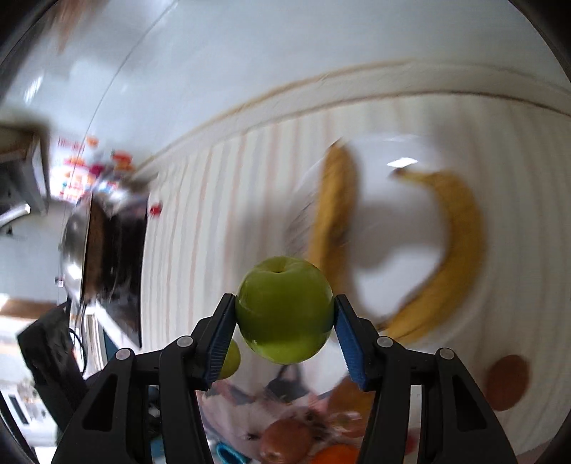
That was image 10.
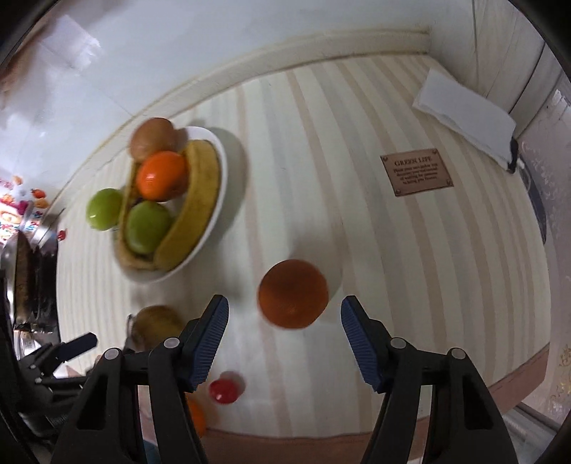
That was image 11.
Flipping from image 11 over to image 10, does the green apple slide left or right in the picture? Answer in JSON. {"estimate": "right"}
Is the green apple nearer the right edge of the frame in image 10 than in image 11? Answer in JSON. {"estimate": "yes"}
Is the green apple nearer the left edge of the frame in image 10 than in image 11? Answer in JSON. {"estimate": "no"}
